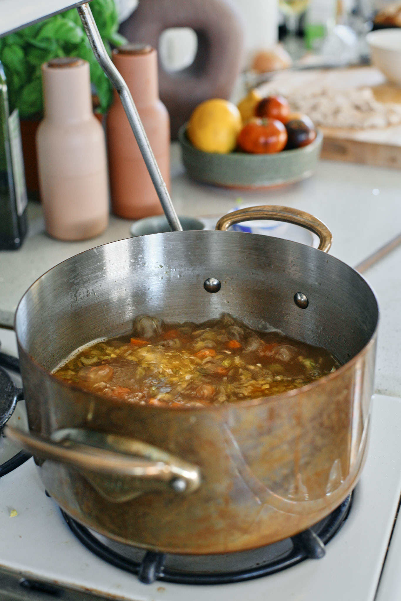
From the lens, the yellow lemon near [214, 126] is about 1.32 m away.
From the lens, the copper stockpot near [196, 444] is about 0.74 m away.
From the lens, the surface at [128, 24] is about 1.41 m away.
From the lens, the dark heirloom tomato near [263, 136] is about 1.31 m away.
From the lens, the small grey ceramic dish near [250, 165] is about 1.31 m away.
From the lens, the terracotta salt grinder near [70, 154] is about 1.17 m away.
